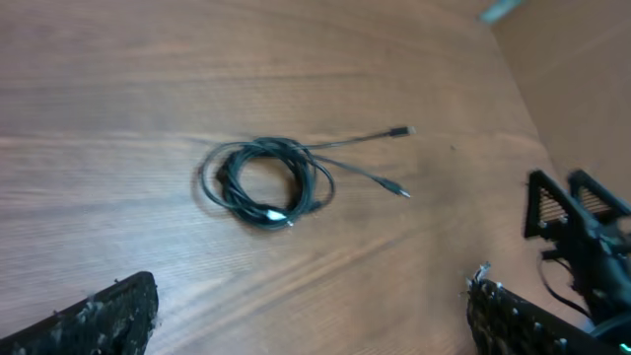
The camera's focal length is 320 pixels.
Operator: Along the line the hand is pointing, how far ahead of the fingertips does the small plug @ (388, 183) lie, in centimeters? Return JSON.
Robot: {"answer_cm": 37.6}
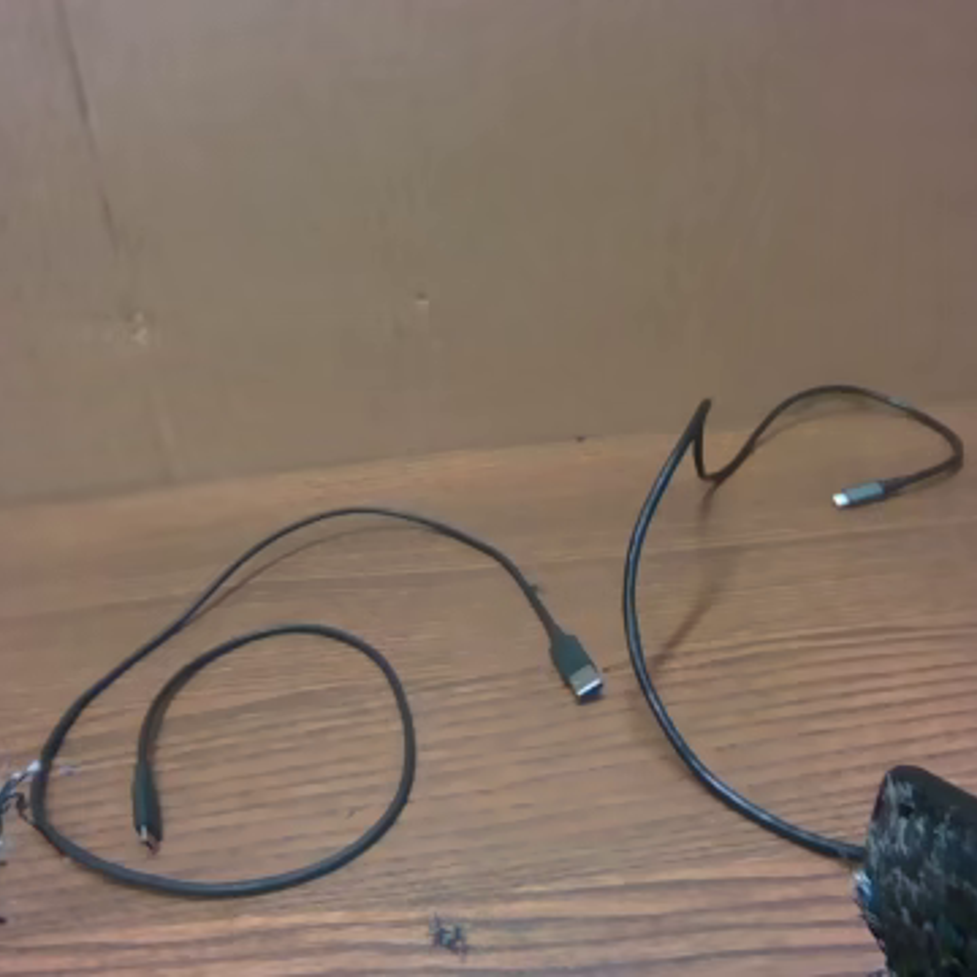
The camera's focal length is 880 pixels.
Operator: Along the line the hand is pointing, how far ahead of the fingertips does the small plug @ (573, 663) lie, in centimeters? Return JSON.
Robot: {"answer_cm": 25.4}
